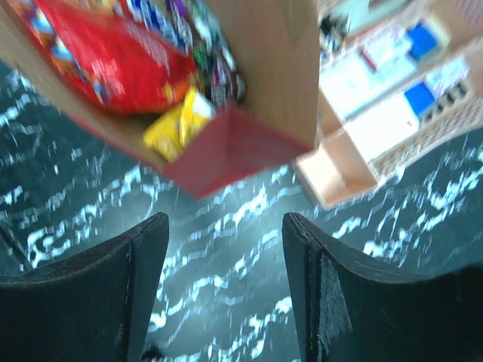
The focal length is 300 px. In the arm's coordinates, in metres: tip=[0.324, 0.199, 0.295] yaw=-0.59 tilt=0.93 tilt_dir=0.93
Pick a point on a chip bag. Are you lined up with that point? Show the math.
Chip bag: at (126, 69)
Going straight down, the gripper lands at: (218, 204)
Gap right in the picture ≈ -0.084 m
Gap up in the picture ≈ 0.123 m
Picture right, in the arm's axes = (cos(yaw), sin(yaw)) = (cos(-0.59), sin(-0.59)) = (0.831, -0.556)
Picture up, in the arm's axes = (-sin(yaw), cos(yaw)) = (0.556, 0.831)
Move = gap right × picture right + gap up × picture up = -0.084 × (0.831, -0.556) + 0.123 × (0.556, 0.831) = (-0.001, 0.149) m
Goal = tip + move = (0.324, 0.199) + (-0.001, 0.149) = (0.323, 0.348) m
Length of the move = √((-0.001)² + 0.149²) = 0.149 m
Lined up (within 0.02 m)? 0.149 ≥ 0.02, so no
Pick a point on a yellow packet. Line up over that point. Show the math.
Yellow packet: at (161, 136)
Going straight down, the gripper lands at: (218, 204)
Gap right in the picture ≈ -0.067 m
Gap up in the picture ≈ 0.082 m
Picture right, in the arm's axes = (cos(yaw), sin(yaw)) = (cos(-0.59), sin(-0.59)) = (0.831, -0.556)
Picture up, in the arm's axes = (-sin(yaw), cos(yaw)) = (0.556, 0.831)
Move = gap right × picture right + gap up × picture up = -0.067 × (0.831, -0.556) + 0.082 × (0.556, 0.831) = (-0.010, 0.105) m
Goal = tip + move = (0.324, 0.199) + (-0.010, 0.105) = (0.314, 0.304) m
Length of the move = √((-0.010)² + 0.105²) = 0.105 m
Lined up to begin with (within 0.02 m)? 0.105 ≥ 0.02, so no
